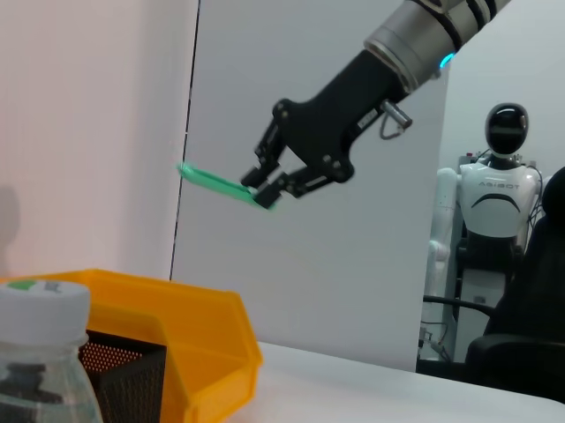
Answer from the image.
camera-to-pale wall at column 353, row 265 distance:
0.790 m
